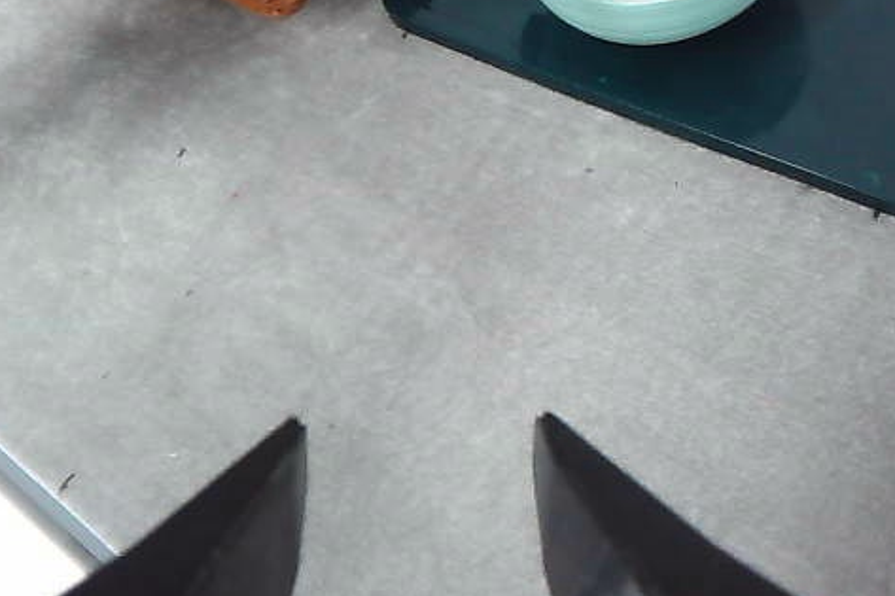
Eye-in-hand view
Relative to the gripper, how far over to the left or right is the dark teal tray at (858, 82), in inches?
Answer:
Approximately 7 inches to the right.
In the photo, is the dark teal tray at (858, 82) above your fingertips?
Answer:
Yes.
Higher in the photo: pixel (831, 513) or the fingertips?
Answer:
The fingertips are higher in the photo.
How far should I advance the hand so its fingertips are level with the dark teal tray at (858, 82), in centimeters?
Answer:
The dark teal tray at (858, 82) is 22 centimeters ahead.
